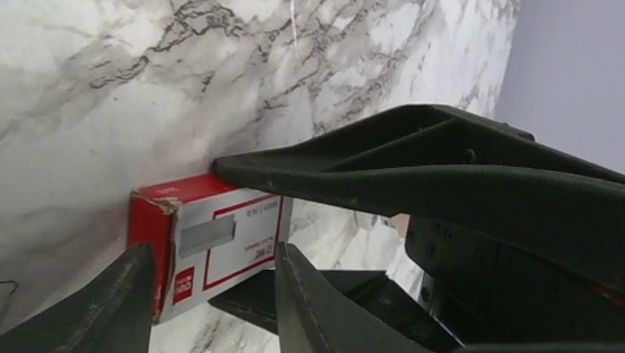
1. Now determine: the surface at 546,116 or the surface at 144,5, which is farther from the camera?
The surface at 546,116 is the more distant one.
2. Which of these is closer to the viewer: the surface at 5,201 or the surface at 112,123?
The surface at 5,201 is closer to the camera.
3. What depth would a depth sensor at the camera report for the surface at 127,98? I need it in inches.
5.7 inches.
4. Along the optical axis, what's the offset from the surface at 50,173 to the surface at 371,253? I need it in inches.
10.5 inches.
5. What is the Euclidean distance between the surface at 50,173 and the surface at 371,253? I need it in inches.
11.4 inches
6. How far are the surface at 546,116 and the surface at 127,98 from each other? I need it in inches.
Roughly 27.7 inches.
